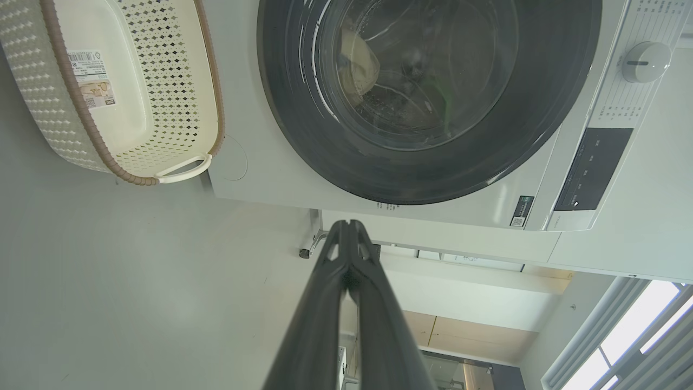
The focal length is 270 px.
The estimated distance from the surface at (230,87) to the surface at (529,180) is 23.4 inches.
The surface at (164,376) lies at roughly 23.4 inches from the camera.
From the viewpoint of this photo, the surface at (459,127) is 18.4 inches away.
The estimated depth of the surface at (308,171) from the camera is 21.5 inches.
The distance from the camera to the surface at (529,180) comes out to 19.2 inches.
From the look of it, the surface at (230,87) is 19.3 inches from the camera.
